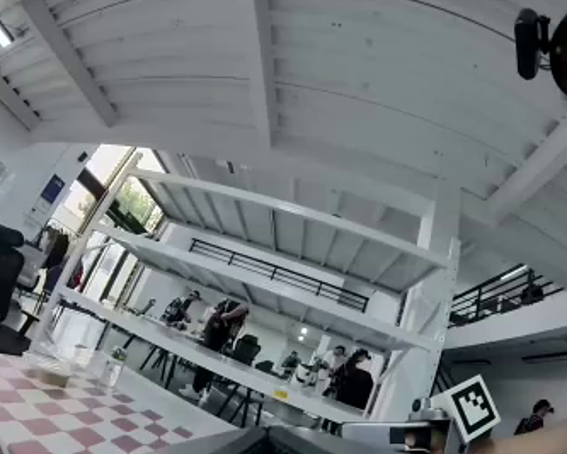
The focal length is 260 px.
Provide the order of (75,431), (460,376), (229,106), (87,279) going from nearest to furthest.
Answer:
(75,431)
(229,106)
(460,376)
(87,279)

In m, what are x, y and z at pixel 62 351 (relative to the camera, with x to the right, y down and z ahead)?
(-1.296, 0.631, 1.070)

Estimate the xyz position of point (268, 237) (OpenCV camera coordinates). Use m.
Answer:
(-0.103, 0.066, 1.755)

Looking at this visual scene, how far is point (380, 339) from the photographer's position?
123.1 centimetres

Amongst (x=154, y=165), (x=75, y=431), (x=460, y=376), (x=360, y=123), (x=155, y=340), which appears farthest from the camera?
(x=154, y=165)

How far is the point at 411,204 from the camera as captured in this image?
208.4 centimetres

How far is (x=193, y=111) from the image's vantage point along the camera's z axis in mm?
2433

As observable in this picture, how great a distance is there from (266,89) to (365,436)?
1.999m

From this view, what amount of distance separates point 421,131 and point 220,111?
1.660 metres

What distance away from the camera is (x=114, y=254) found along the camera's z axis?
229.26 inches

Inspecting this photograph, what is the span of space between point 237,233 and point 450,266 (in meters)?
1.369

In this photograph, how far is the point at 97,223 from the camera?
52.84 inches

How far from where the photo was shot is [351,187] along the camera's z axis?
2.192 m

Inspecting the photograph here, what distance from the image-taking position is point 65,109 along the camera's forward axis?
9.132ft

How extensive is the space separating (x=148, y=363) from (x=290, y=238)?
10.305 ft

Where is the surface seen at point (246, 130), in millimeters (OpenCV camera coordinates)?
(-330, -899, 2415)

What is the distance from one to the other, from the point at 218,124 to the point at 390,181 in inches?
63.88

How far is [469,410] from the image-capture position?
0.685ft

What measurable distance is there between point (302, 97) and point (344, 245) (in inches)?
48.23

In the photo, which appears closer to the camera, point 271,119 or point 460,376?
point 271,119

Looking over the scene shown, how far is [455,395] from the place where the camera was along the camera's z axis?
0.225 metres

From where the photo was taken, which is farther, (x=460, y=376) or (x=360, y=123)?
(x=460, y=376)

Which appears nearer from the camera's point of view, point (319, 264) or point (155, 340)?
point (155, 340)
